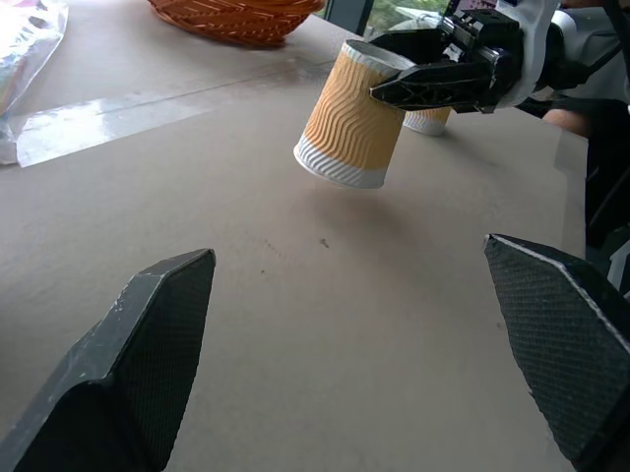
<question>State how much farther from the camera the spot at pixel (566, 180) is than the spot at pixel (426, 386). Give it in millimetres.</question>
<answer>271 mm</answer>
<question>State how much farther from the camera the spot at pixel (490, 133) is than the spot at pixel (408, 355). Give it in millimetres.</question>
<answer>314 mm</answer>
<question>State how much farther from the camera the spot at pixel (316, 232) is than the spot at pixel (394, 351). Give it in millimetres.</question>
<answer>58 mm</answer>
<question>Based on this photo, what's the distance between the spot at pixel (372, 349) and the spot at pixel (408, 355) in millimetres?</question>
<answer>20 mm</answer>
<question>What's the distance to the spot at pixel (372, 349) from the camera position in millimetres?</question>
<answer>202 mm</answer>
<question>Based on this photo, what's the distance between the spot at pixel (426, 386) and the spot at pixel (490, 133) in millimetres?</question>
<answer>430 mm</answer>
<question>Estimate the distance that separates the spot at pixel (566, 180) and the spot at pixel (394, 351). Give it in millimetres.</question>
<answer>389 mm</answer>
